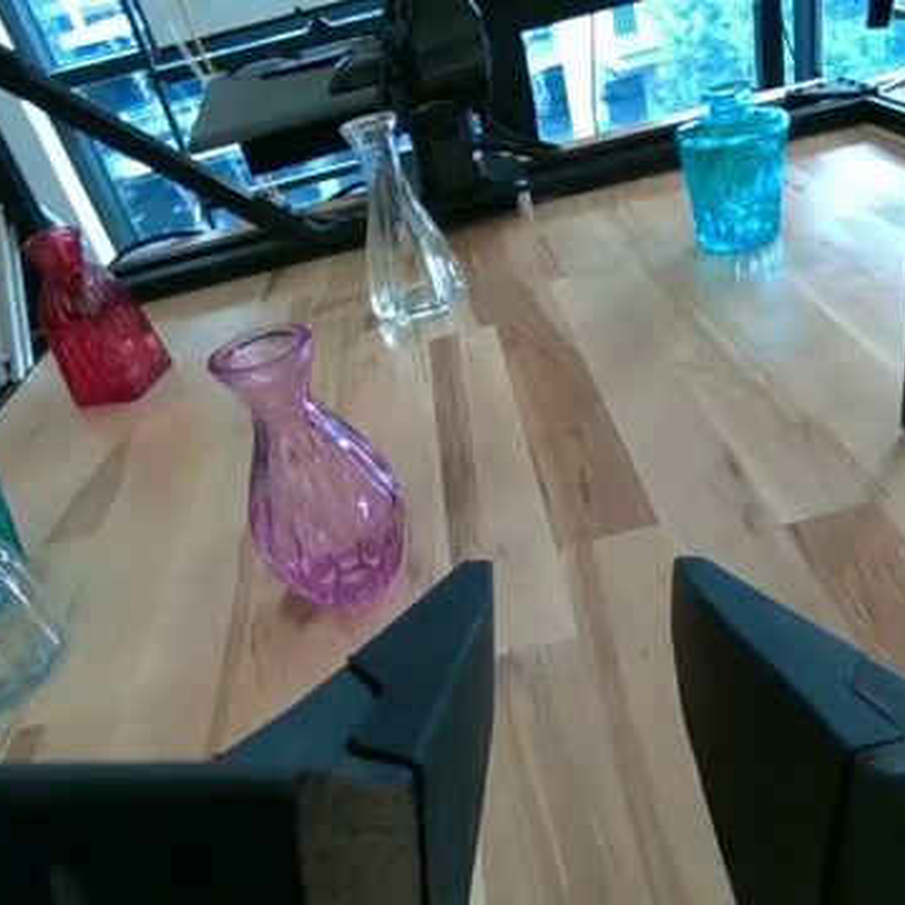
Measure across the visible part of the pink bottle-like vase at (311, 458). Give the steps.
Actual span ≈ 11.4 cm
Edges: (276, 324), (351, 608)
Span in the image = √((351 - 276)² + (608 - 324)²) = 294 px
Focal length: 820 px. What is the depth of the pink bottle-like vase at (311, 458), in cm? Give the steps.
Distance from the camera = focal length · actual span / span in the image = 820 · 11.4 / 294 = 31.8 cm
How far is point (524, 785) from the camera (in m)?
0.251
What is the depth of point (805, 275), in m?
0.495
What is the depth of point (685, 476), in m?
0.360
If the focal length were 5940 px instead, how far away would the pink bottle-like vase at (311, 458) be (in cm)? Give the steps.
Distance from the camera = focal length · actual span / span in the image = 5940 · 11.4 / 294 = 230.3 cm
